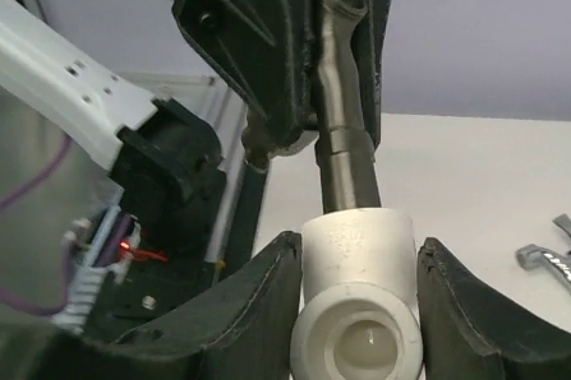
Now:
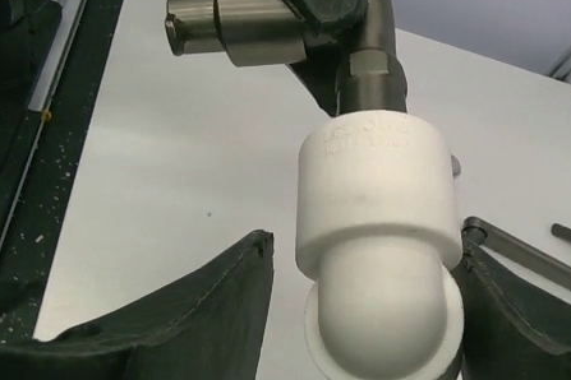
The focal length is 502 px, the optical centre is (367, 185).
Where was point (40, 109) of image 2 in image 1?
[214, 260]
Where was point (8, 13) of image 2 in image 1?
[181, 193]
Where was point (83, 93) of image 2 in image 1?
[246, 241]
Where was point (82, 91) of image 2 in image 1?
[245, 239]
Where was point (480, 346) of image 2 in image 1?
on the gripper
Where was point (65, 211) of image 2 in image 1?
hidden
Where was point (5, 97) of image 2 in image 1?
[189, 255]
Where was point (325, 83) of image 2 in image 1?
moved
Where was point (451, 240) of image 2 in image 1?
moved
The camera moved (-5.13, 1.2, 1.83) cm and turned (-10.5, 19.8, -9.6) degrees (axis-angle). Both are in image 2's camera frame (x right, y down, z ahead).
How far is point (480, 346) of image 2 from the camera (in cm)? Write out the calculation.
Same point in image 1: it moves with the camera, so can't triangulate
Depth by eye ≈ 10.7 cm
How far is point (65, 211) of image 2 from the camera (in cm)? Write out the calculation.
Same point in image 1: hidden, so can't triangulate
Depth by eye ≈ 37.3 cm
